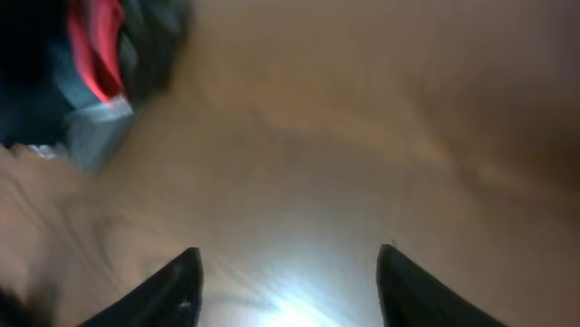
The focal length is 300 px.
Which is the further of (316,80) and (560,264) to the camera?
(316,80)

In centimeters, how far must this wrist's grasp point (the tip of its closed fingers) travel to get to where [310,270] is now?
21.1

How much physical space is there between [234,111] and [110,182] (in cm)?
22.3

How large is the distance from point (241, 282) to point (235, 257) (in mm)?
28

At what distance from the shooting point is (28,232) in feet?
1.561

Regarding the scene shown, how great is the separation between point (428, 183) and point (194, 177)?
26.9 centimetres

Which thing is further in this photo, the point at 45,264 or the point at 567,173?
the point at 45,264

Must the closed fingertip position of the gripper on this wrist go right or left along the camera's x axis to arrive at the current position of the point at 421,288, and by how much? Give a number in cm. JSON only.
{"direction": "right", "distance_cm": 3.1}

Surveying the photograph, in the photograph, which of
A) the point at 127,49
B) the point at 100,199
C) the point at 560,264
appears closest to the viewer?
the point at 560,264

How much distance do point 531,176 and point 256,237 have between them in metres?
0.259

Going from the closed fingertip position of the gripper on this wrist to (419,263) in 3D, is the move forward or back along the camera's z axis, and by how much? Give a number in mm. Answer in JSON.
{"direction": "forward", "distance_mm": 163}

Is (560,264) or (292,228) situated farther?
(292,228)

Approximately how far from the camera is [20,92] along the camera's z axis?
1.101ft

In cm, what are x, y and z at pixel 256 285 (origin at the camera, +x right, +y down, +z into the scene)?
(-3.3, 12.9, 30.8)

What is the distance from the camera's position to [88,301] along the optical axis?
392 millimetres

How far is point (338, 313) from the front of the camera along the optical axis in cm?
27.2

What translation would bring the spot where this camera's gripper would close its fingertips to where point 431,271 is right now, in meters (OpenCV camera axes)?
(0.125, 0.059, 0.157)

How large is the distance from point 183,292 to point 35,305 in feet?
1.701

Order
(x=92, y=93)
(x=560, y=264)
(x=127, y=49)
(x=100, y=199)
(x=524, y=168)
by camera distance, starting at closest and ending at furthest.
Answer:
(x=560, y=264) → (x=524, y=168) → (x=92, y=93) → (x=127, y=49) → (x=100, y=199)

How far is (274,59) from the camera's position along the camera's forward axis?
0.372 meters

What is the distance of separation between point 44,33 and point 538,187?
528 millimetres

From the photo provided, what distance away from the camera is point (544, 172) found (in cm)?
23.9

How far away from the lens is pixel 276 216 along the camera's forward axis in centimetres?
31.8

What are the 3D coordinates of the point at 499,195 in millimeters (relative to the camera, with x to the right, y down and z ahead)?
(180, 28, 247)

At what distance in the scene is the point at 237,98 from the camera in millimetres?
378

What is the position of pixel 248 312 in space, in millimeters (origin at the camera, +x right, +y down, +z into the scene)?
(-40, 156, 304)

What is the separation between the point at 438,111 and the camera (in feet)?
0.925
